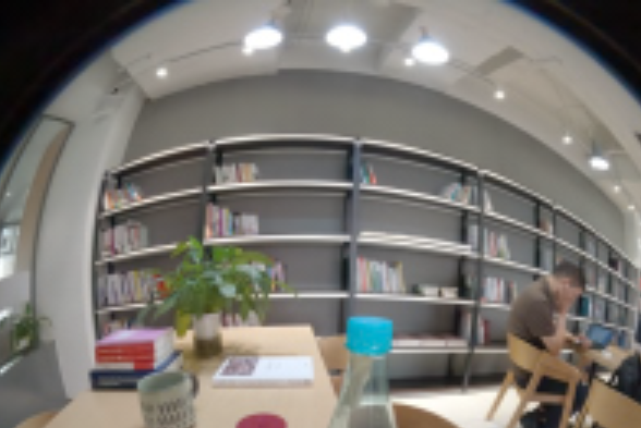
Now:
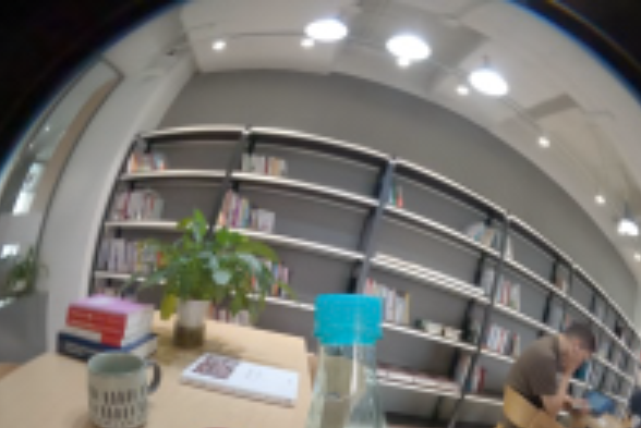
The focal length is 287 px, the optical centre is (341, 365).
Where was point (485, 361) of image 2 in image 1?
[486, 312]
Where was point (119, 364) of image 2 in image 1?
[164, 380]
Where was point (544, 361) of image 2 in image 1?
[537, 303]
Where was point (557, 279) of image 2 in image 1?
[541, 222]
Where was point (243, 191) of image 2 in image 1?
[222, 201]
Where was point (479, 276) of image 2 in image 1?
[464, 233]
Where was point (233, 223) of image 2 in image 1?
[220, 234]
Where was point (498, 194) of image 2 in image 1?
[466, 152]
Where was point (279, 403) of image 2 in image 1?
[300, 384]
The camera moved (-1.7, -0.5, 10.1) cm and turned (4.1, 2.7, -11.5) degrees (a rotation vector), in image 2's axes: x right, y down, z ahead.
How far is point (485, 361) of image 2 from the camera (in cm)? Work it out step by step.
Match in image 1: (486, 312)
Lens distortion: too large to triangulate
Depth by eye ≈ 257.6 cm
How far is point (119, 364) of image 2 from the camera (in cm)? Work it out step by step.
Match in image 1: (164, 380)
Lens distortion: too large to triangulate
Depth by eye ≈ 32.8 cm
